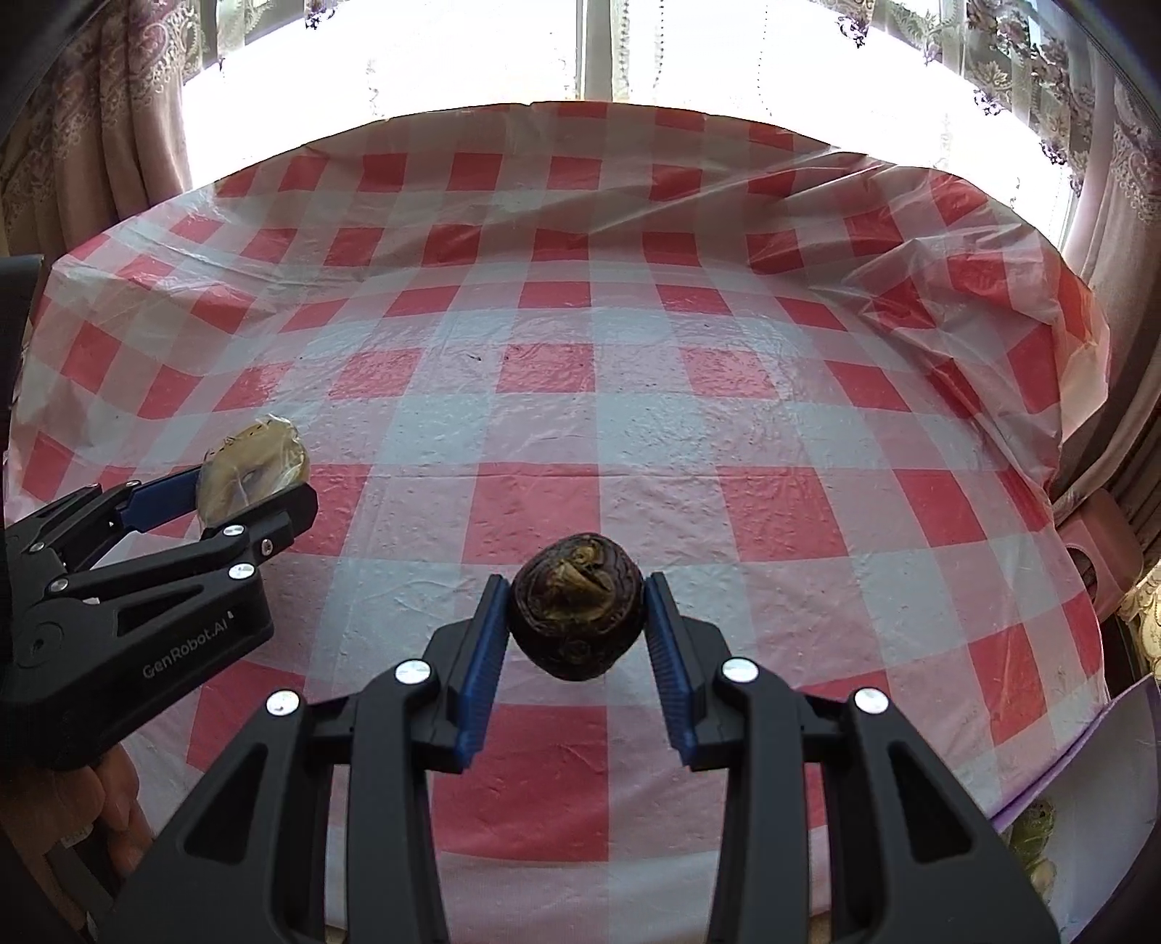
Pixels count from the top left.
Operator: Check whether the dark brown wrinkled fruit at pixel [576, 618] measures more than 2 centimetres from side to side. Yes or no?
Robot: Yes.
